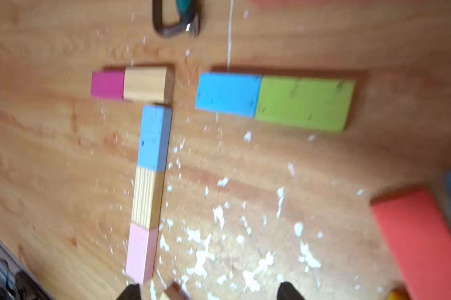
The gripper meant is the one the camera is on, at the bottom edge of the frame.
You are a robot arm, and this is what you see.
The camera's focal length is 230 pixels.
Can you see if the green block @ [299, 102] is left of the fingertips?
No.
What is the Euclidean distance from the gripper fingertips to the blue block @ [229, 92], in centimetres?
My estimate: 14.4 cm.
How far are the gripper fingertips from the grey-blue block @ [157, 114], in centimetres?
It's 17.6 cm.
